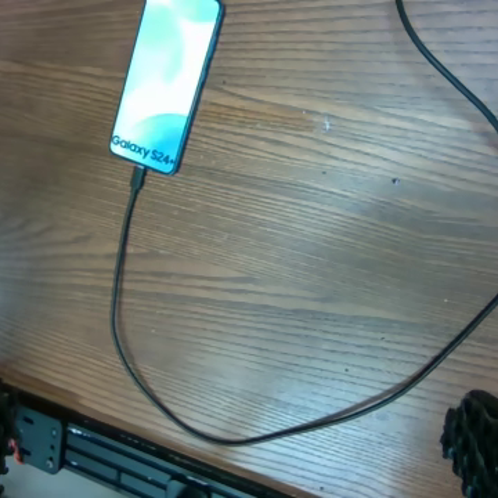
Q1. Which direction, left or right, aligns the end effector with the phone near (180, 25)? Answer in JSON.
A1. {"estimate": "left"}

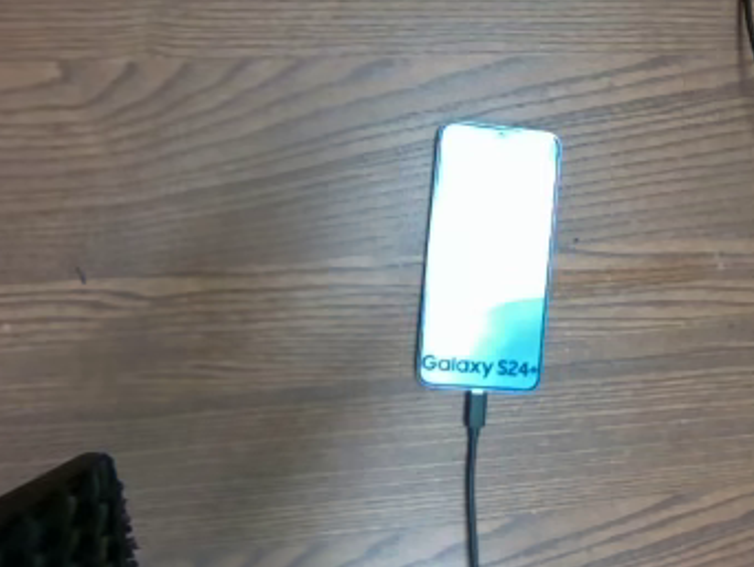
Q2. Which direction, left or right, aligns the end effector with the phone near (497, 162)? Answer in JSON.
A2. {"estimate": "right"}

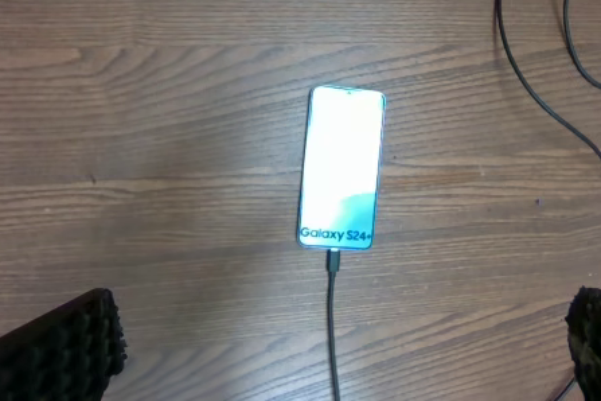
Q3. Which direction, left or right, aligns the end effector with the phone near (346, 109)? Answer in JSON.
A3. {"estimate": "right"}

